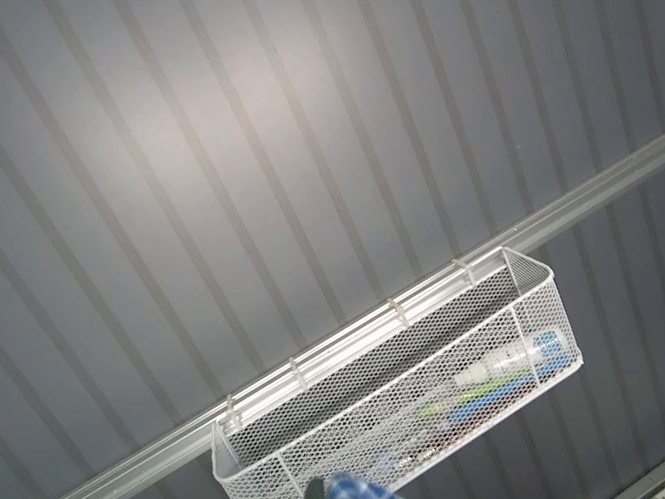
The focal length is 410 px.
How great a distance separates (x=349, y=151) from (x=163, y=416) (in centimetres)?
36.0

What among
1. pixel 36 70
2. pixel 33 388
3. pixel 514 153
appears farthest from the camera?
pixel 514 153

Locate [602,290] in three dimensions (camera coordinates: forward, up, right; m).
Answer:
(0.592, -0.056, 0.387)

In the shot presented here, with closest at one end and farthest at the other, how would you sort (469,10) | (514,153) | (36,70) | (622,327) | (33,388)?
(36,70) → (33,388) → (469,10) → (514,153) → (622,327)

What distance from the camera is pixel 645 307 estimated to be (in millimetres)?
616

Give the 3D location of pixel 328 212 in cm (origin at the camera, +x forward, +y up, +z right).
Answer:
(48.0, 3.9, -0.5)

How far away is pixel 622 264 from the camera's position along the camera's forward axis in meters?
0.59

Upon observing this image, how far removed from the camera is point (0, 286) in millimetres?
413

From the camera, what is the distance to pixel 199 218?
447 mm

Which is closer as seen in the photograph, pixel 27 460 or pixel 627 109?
pixel 27 460

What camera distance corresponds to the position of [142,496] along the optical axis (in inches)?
18.96

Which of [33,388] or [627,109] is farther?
[627,109]

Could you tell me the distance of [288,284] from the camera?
0.48 metres

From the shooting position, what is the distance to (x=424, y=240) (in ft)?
1.69

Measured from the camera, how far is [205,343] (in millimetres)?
472

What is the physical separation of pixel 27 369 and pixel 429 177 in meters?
0.49

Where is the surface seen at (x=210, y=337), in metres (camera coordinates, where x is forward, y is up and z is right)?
(0.472, -0.096, -0.141)

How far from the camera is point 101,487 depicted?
449 millimetres

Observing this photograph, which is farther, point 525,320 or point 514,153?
point 514,153

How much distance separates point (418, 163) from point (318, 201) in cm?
12.8

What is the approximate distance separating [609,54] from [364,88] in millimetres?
327

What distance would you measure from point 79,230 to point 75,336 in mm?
108

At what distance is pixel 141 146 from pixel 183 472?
0.36 m
